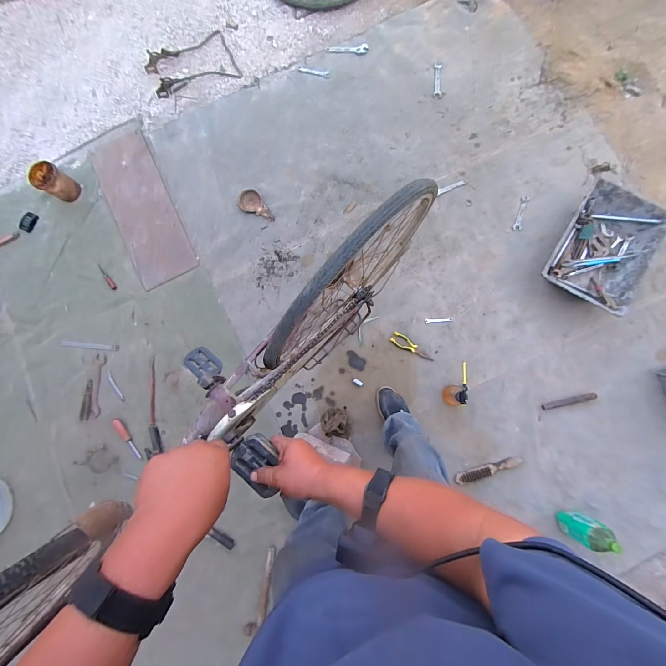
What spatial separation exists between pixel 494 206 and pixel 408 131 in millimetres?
491

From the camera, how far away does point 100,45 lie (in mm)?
1320

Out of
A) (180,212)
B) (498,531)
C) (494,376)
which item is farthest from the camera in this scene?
(180,212)

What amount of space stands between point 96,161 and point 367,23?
1.326 m

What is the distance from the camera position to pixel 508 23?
131.4cm

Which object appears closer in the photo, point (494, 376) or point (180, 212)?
point (494, 376)

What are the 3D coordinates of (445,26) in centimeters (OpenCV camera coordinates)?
(49.8, -135.3, 135.0)

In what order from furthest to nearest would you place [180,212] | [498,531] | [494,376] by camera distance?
[180,212], [494,376], [498,531]

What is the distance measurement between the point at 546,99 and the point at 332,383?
1.534 m

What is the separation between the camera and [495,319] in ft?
4.076

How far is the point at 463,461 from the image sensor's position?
115.0 cm

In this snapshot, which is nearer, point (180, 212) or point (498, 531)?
point (498, 531)

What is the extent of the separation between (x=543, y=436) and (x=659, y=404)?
0.438 meters

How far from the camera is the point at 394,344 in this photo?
1.250 m

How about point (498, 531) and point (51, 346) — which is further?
point (51, 346)

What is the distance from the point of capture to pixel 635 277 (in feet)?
3.775

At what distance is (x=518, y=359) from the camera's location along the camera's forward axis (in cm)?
120.7

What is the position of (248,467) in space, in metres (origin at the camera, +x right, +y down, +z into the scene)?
(-0.134, 0.212, 0.482)

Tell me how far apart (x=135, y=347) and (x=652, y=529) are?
205.7 centimetres

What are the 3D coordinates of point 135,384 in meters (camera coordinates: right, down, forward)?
(-0.829, 0.216, 1.285)

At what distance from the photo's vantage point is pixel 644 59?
1342 mm

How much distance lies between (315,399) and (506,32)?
5.799 ft

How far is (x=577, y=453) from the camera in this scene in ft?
3.770
